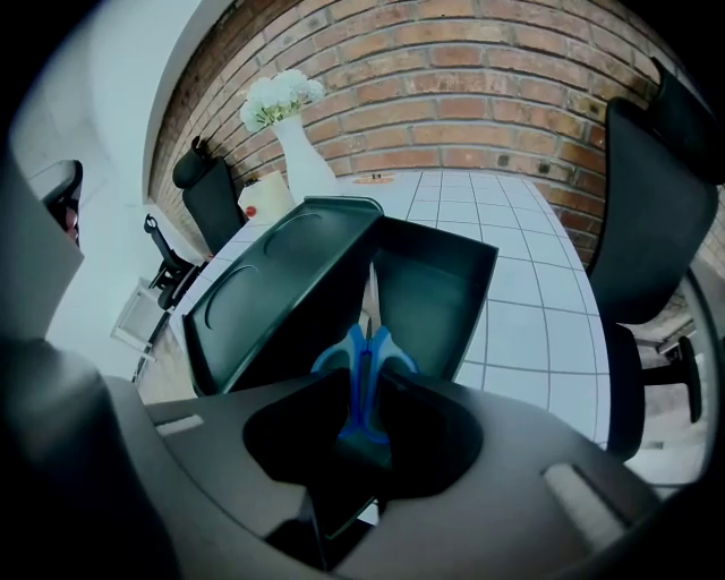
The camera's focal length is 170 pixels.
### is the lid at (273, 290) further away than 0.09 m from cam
yep

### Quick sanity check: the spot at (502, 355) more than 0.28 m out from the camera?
nope

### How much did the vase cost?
The photo can't tell us the vase's price.

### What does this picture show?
A gripper holds a pair of blue-handled scissors over an open dark green box on a white tiled table, with a vase of white flowers, black chairs and a brick wall behind.

